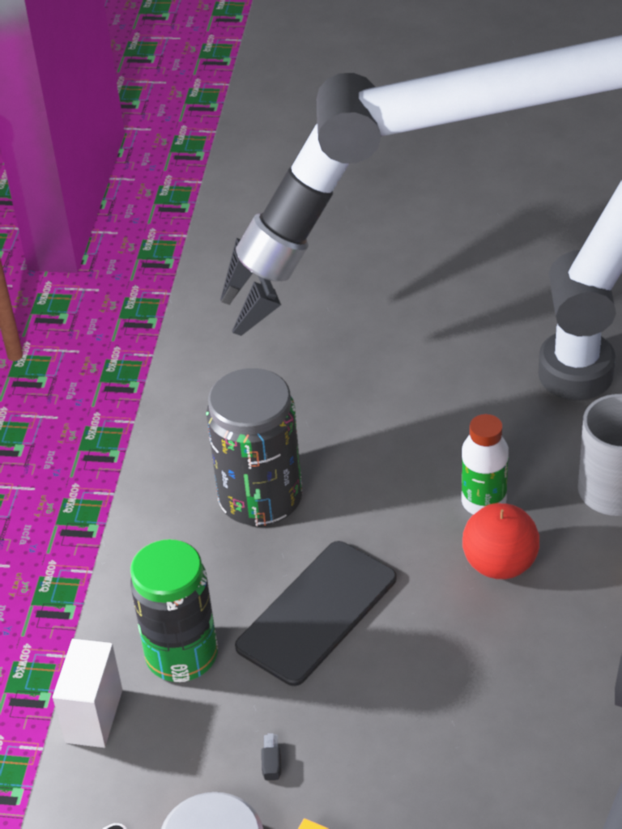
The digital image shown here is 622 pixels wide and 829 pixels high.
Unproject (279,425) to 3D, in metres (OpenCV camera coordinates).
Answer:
(-0.029, 0.010, 1.613)

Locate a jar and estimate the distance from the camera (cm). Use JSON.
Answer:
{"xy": [173, 610], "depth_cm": 149.2}

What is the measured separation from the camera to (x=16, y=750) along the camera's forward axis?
97.20 inches

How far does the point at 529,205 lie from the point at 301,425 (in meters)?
0.43

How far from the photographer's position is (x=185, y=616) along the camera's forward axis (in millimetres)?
1502

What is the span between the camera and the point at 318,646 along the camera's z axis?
5.185 ft

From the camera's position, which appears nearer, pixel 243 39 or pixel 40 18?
pixel 243 39

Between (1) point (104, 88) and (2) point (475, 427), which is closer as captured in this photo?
(2) point (475, 427)

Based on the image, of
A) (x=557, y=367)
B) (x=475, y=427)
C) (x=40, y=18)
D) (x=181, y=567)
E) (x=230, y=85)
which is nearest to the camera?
(x=181, y=567)

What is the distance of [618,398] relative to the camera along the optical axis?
1.67 m

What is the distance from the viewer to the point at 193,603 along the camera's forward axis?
1.50 metres

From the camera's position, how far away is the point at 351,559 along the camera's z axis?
1650mm

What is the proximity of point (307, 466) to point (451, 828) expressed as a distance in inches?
17.04

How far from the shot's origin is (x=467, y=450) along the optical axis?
1.64m

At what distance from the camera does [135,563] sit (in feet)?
4.93

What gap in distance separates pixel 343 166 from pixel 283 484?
1.009 ft

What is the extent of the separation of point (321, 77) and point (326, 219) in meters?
0.29

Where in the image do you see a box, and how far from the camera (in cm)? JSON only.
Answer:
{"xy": [88, 693], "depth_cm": 148.3}

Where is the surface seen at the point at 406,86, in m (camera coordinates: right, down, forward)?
(0.088, -0.303, 1.613)
